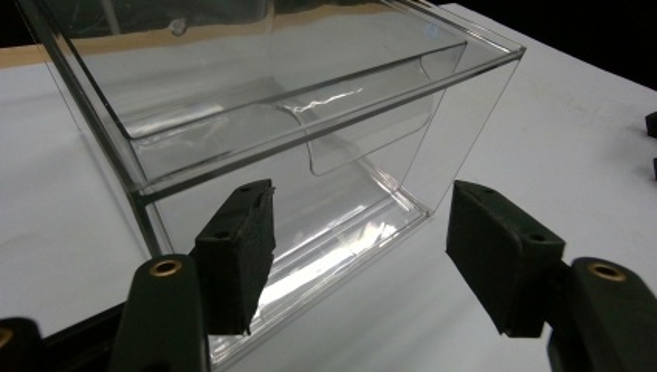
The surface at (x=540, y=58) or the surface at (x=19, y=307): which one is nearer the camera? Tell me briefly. The surface at (x=19, y=307) is closer.
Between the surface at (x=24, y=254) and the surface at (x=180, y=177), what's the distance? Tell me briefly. My estimate is 0.16 meters.
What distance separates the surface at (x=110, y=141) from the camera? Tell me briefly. About 0.07 meters from the camera.
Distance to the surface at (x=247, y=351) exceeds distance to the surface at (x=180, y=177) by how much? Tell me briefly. 0.08 meters behind.
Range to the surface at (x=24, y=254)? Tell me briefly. It's roughly 0.16 meters from the lens.
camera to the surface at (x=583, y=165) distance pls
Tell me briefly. Close to 0.29 meters.
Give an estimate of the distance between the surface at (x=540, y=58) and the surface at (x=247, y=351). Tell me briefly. Close to 0.50 meters.
